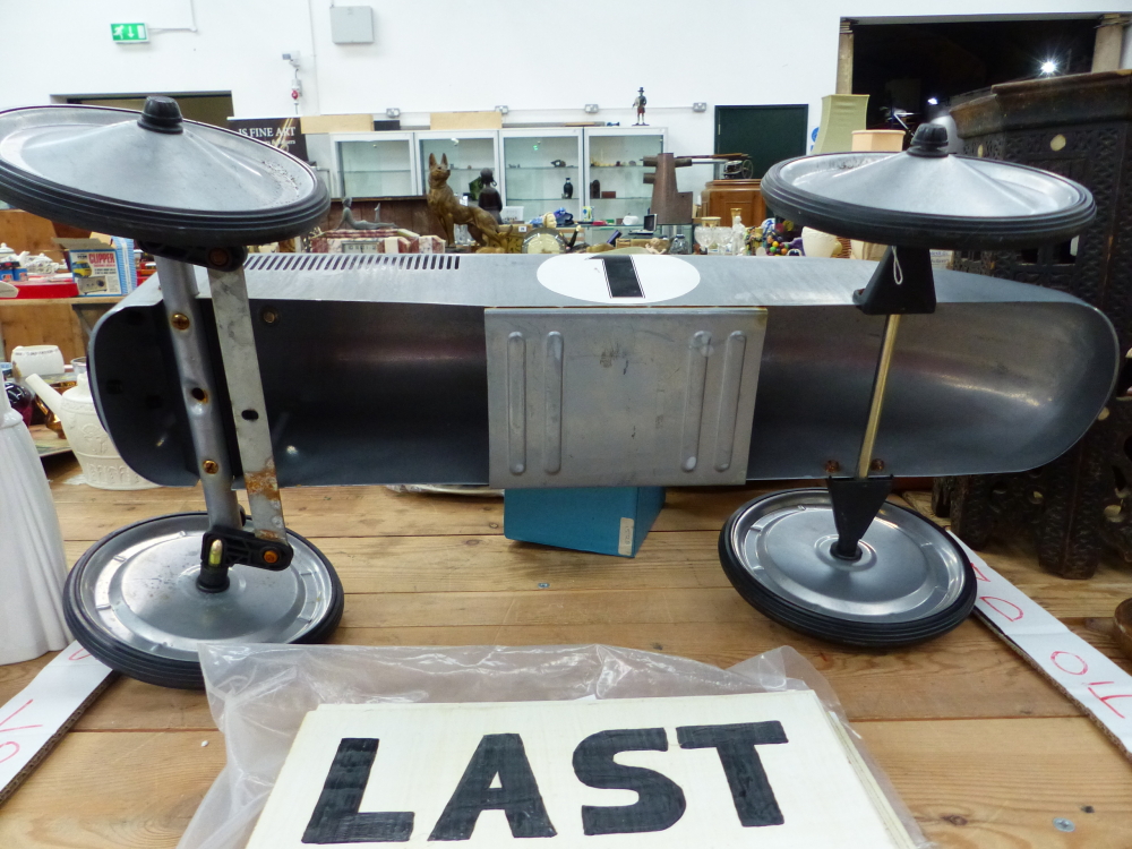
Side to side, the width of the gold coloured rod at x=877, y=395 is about 9 mm.
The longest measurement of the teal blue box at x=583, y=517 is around 154 mm.
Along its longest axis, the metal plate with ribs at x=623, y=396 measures 210 mm.
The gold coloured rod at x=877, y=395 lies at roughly 738 mm from the camera.
